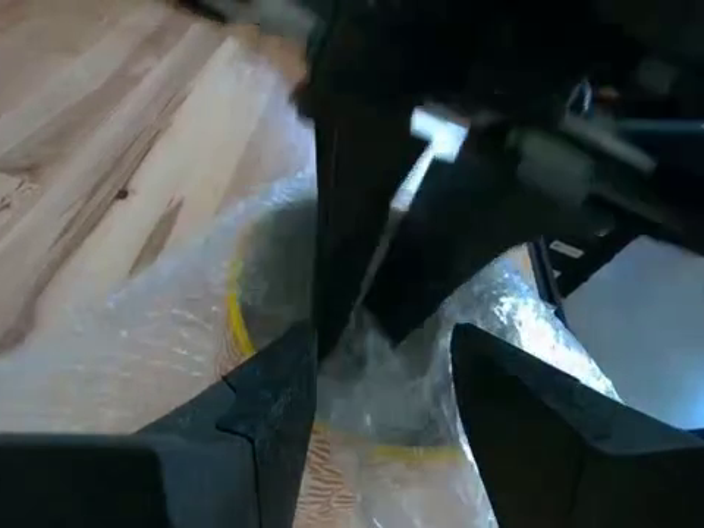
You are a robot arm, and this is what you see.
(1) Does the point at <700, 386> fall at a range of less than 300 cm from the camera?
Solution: yep
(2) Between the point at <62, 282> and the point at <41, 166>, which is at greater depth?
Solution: the point at <41, 166>
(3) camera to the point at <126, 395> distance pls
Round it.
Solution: 19 cm
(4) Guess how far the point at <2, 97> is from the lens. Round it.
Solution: 28 cm
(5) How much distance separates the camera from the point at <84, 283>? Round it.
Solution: 22 cm
